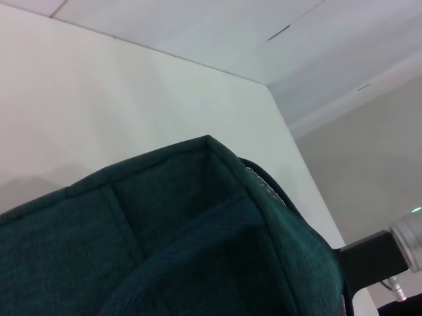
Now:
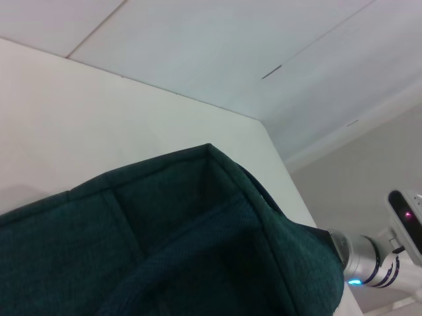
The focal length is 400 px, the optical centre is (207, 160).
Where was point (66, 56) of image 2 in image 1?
[51, 16]
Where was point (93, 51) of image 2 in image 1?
[80, 9]
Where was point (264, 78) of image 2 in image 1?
[269, 39]
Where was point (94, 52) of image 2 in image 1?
[81, 11]
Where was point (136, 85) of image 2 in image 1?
[130, 47]
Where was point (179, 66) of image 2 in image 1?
[176, 26]
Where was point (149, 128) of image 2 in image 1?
[143, 95]
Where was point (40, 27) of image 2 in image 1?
out of view
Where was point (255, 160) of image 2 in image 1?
[258, 127]
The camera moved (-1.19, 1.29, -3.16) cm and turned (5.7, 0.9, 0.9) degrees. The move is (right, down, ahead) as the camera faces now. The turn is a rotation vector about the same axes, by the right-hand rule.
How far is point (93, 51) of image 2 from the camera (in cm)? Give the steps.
Same point in image 1: (80, 9)
Lens distortion: small
Corrected for the turn = (80, 9) rotated by (-5.7, -0.9, -0.9) degrees = (75, 54)
Shift in x = 75 − 93 = -18 px
Pixels from centre = 75 − 207 = -132 px
Depth = (focal length × move right − pixels from centre × move ahead) / shift = (400 × (-1.19) − (-132) × (-3.16)) / (-18) = (-476 − 417.12) / (-18) = -893.12 / (-18) = 49.6 cm
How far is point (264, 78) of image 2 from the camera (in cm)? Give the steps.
Same point in image 1: (269, 39)
Lens distortion: small
Corrected for the turn = (269, 39) rotated by (-5.7, -0.9, -0.9) degrees = (260, 81)
Shift in x = 260 − 264 = -4 px, too small to triangulate
Depth by eye ≈ 76.2 cm
